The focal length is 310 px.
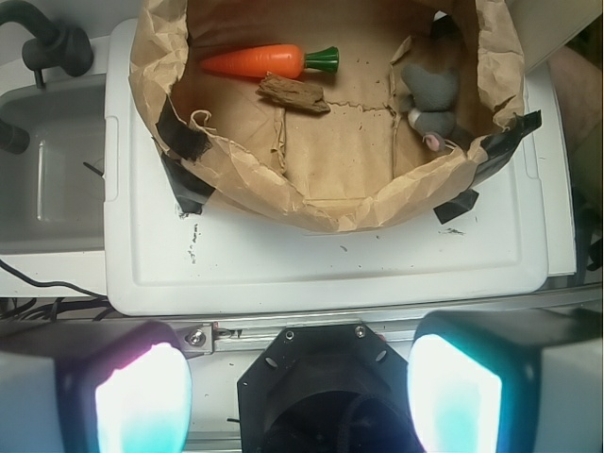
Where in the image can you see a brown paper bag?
(330, 203)

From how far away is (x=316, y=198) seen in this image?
0.917 ft

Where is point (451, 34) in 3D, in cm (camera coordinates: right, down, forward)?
(14.0, -16.7, 24.9)

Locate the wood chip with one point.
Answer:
(293, 92)

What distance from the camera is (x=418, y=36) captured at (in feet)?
0.896

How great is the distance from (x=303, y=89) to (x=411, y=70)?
9.2cm

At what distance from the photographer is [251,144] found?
0.930ft

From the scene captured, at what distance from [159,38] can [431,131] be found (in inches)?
8.43

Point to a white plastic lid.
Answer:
(330, 263)

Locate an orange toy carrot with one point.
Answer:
(256, 61)

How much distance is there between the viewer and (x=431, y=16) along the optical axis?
264 mm

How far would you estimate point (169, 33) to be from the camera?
0.179 m

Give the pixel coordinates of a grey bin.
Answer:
[58, 161]

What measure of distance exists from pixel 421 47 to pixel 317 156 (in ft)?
0.448

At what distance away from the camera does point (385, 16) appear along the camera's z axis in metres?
0.271

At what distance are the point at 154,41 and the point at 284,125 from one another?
133 millimetres

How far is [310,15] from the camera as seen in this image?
275 mm

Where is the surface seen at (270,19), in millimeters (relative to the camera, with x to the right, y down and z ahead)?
(-15, -193, 275)

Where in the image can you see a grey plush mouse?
[434,85]

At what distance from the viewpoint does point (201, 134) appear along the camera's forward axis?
0.542 ft
